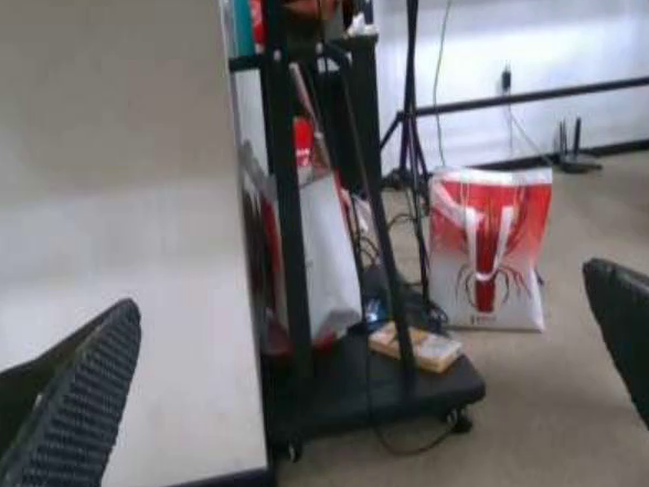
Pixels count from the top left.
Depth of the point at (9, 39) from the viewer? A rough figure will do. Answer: approximately 73 cm
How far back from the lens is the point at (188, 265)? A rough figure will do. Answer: approximately 83 cm
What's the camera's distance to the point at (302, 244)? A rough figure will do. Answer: approximately 100 cm
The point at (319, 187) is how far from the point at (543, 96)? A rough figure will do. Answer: approximately 215 cm
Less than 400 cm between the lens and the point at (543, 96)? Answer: yes
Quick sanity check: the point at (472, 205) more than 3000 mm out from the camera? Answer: no
